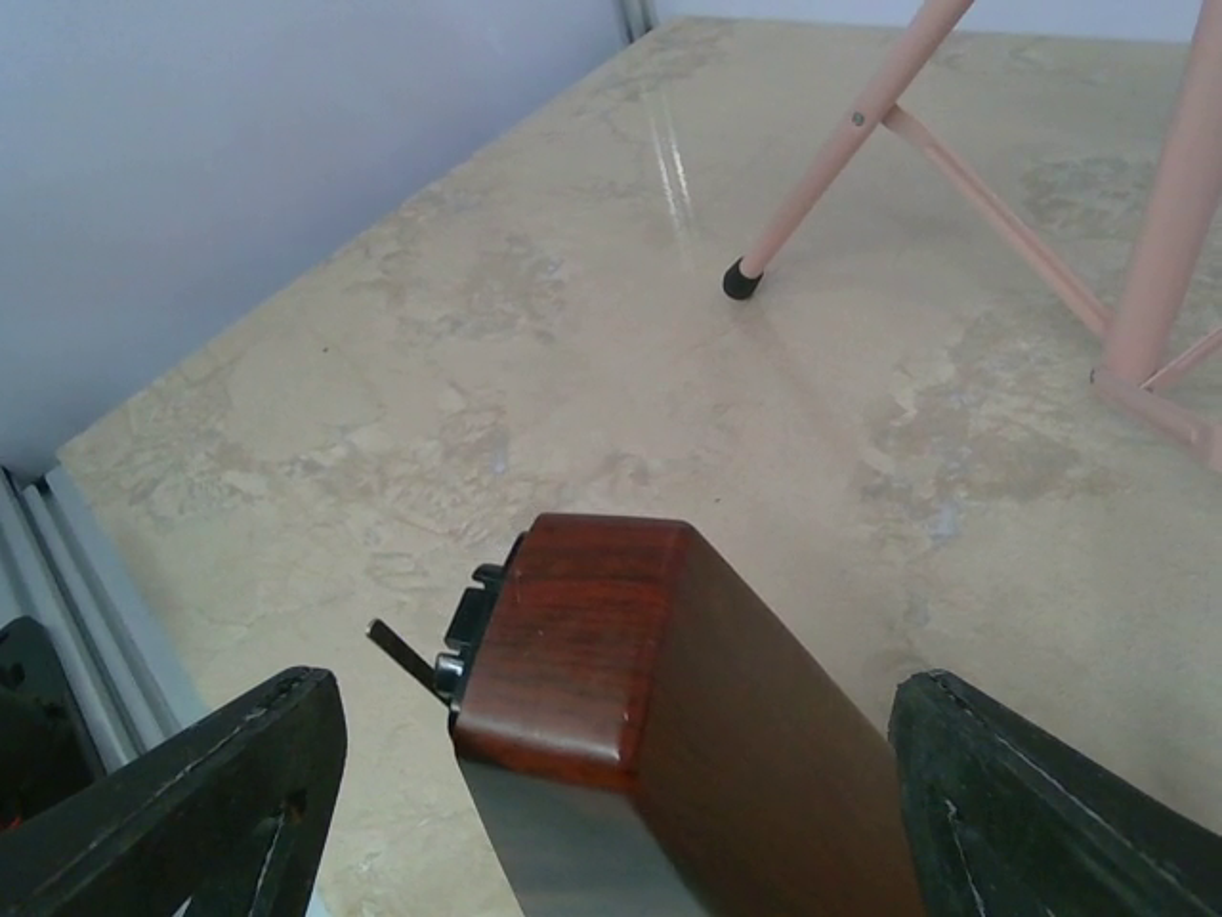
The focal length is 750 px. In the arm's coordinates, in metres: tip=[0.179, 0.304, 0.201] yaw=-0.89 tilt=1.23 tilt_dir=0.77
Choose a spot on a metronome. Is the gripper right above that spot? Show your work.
Metronome: pixel (650, 728)
Where the gripper would land: (616, 714)
Offset right in the picture ≈ 0.005 m
Offset up in the picture ≈ -0.004 m
Picture right, in the arm's axes = (cos(yaw), sin(yaw)) = (cos(-0.89), sin(-0.89)) = (0.629, -0.777)
Picture up, in the arm's axes = (-sin(yaw), cos(yaw)) = (0.777, 0.629)
Move = offset right × picture right + offset up × picture up = 0.005 × (0.629, -0.777) + (-0.004) × (0.777, 0.629) = (0.000, -0.006) m
Target = tip + move = (0.179, 0.304) + (0.000, -0.006) = (0.179, 0.298) m
Distance to move = √(0.000² + (-0.006)²) = 0.006 m
Lined up (within 0.02 m)? 0.006 < 0.02, so yes
